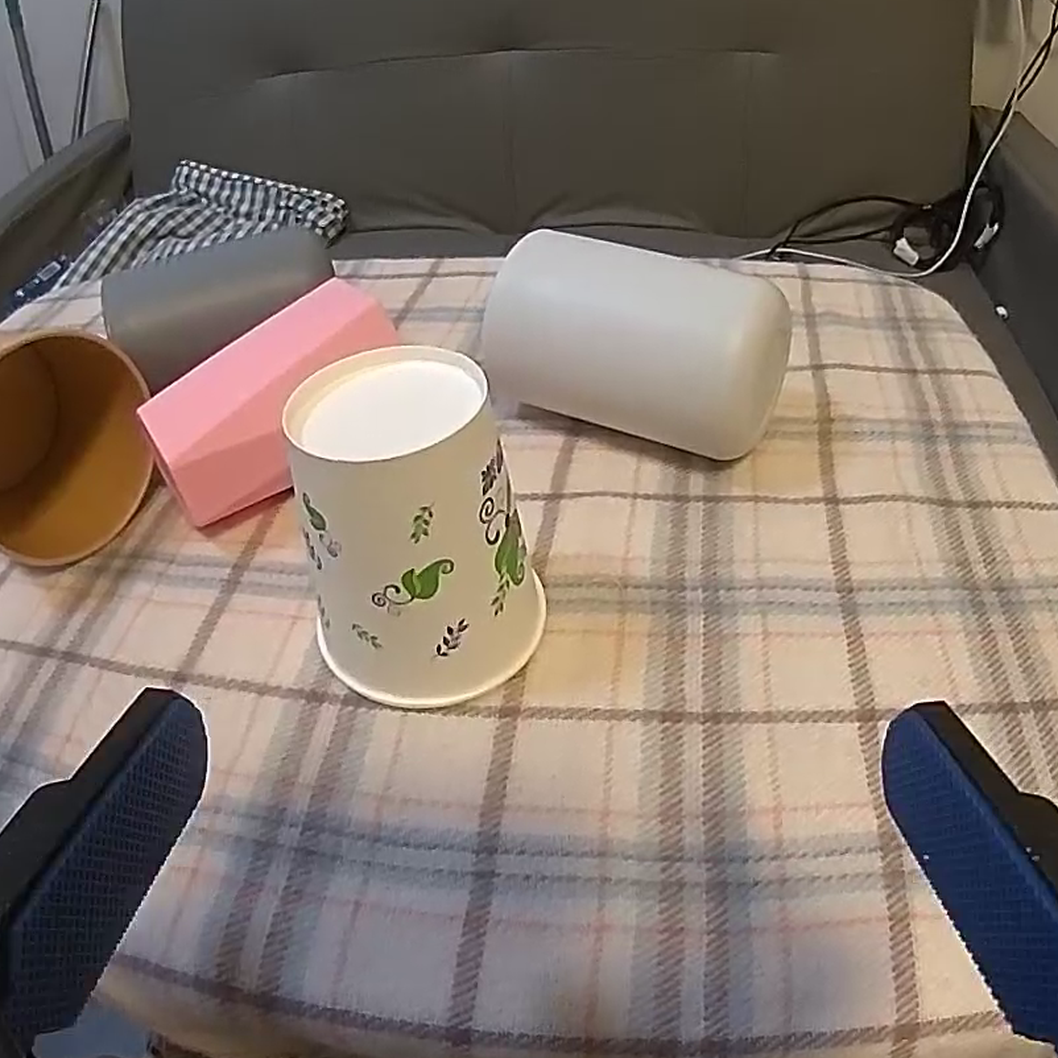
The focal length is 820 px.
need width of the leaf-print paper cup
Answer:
About 2.2 inches
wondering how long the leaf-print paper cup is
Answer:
About 3.9 inches
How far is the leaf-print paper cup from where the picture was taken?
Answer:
About 7.9 inches
